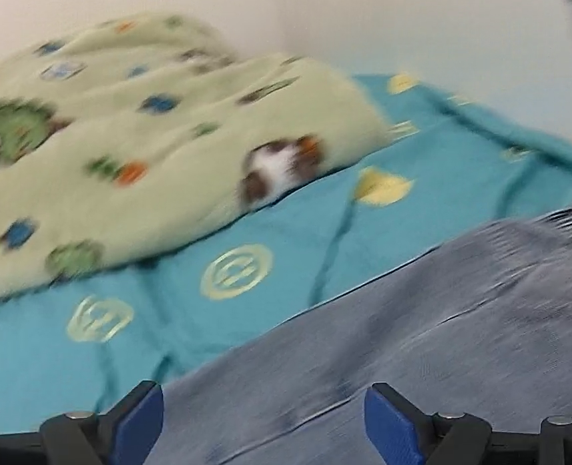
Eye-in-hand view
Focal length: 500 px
Which is at less depth: the point at (388, 288) or the point at (272, 43)?
[1] the point at (388, 288)
[2] the point at (272, 43)
1
Camera distance of the point at (152, 289)?
[1] 51.5 centimeters
[2] 23.9 centimeters
[3] 110.7 centimeters
1
Estimate the distance between the camera and the point at (110, 213).
[1] 29.5 centimeters
[2] 56.6 centimeters
[3] 15.3 centimeters
2
Let me check the distance from the point at (110, 213) to the point at (152, 289).
[1] 4.5 centimeters
[2] 11.7 centimeters
[3] 7.3 centimeters
[4] 2.8 centimeters
2
Which sits closer to the camera, the point at (65, 319) or the point at (433, 273), in this frame?
[1] the point at (65, 319)
[2] the point at (433, 273)
2
What's the camera's distance to the point at (12, 366)?
[1] 89.9 centimeters
[2] 45.0 centimeters
2
